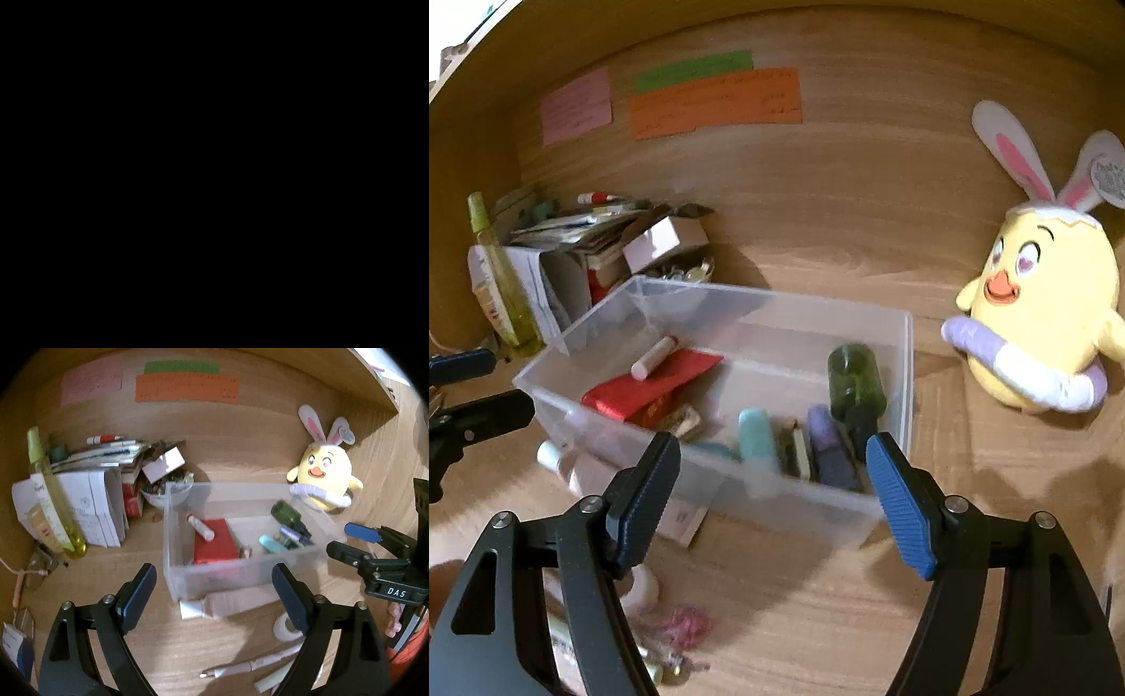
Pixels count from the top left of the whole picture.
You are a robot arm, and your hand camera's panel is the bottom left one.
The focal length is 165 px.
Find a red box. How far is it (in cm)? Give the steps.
Pixel: (214, 541)
Edge pixels: (194, 542), (234, 540)
Size in the image = √((234 - 194)² + (542 - 540)²) = 40 px
True size ≈ 5.7 cm
Depth = focal length × true size / size in the image = 165 × 5.7 / 40 = 23.5 cm
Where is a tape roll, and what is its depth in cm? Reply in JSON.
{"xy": [284, 626], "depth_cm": 14.7}
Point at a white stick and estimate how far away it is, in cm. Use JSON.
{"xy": [201, 527], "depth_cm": 24.5}
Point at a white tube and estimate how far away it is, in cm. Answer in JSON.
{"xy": [214, 605], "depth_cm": 17.9}
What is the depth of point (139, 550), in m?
0.24
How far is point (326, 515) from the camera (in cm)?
23.7
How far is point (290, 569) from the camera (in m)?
0.21
